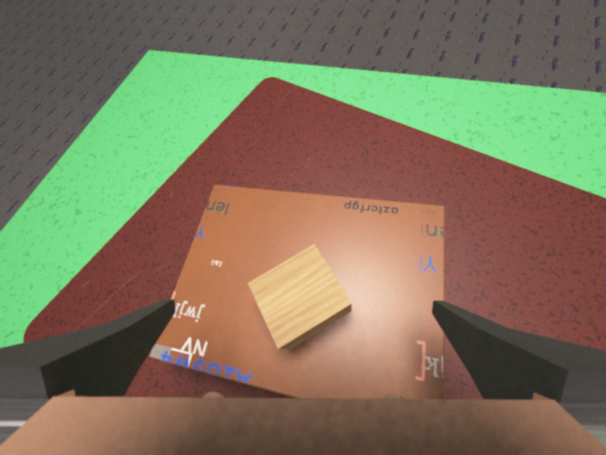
> Compare the depth of the box located at (364, 261) and the block located at (299, 298). Which is farther?
The box.
> Depth estimate for point (347, 183), please. (Unit: centimetres)
24.2 cm.
> point (336, 44) vs point (449, 189), which is further away
Point (336, 44).
> depth from camera for point (603, 108)
(Unit: centimetres)
23.2 cm.
> How far is point (421, 309) from me, looking through this camera in centimetres?
15.4 cm.
> Let me know whether point (531, 236) is farther from the camera than 40 cm. Answer yes or no.
No.
